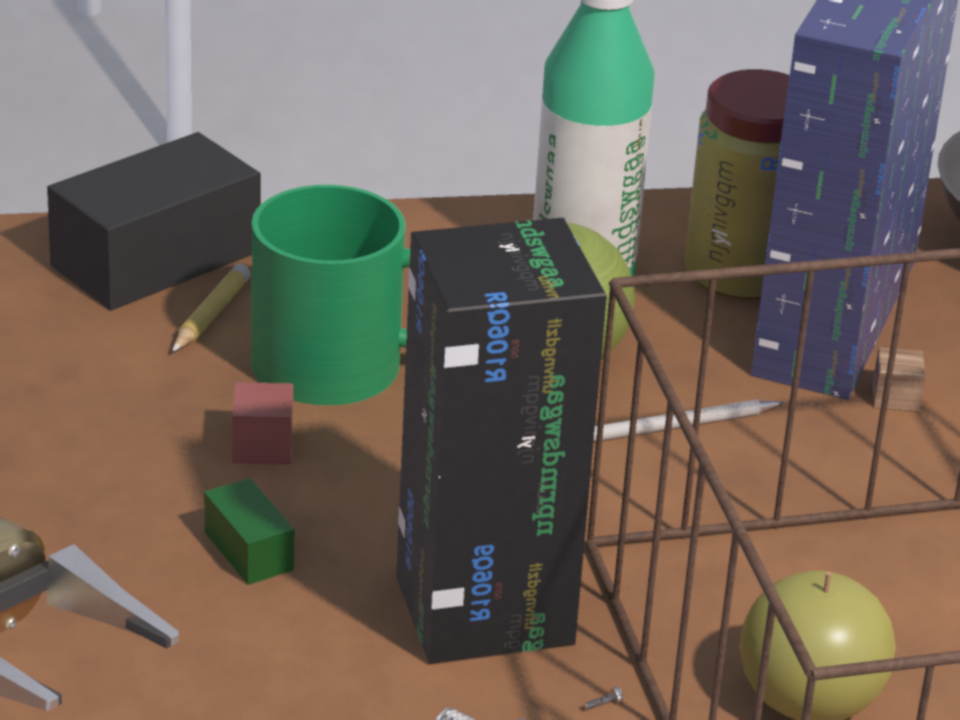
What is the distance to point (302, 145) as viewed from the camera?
3.173m

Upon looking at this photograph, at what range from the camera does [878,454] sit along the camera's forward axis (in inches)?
52.98

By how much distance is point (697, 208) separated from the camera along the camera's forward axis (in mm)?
1516

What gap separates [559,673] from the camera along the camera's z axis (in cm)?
125.9

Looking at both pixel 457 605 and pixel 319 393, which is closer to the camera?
pixel 457 605

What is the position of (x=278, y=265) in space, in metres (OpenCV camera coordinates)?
(-0.102, -0.048, 1.388)

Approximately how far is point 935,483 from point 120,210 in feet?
1.495

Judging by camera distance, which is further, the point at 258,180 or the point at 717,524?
the point at 258,180

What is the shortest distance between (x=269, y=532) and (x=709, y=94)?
372 mm

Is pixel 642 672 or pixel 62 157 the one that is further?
pixel 62 157

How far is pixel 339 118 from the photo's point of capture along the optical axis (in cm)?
323.0

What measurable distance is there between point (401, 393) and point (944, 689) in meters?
0.338

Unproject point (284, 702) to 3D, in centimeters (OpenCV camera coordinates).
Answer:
(-8.8, 15.4, 123.3)

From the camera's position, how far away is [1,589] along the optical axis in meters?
1.097

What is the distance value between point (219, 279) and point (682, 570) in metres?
0.344

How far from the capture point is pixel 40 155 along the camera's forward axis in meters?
3.123

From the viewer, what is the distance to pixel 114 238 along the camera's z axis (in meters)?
1.466

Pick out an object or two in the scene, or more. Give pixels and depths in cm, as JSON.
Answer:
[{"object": "box", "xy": [152, 219], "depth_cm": 147.9}, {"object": "jar", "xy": [736, 177], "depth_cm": 148.4}]
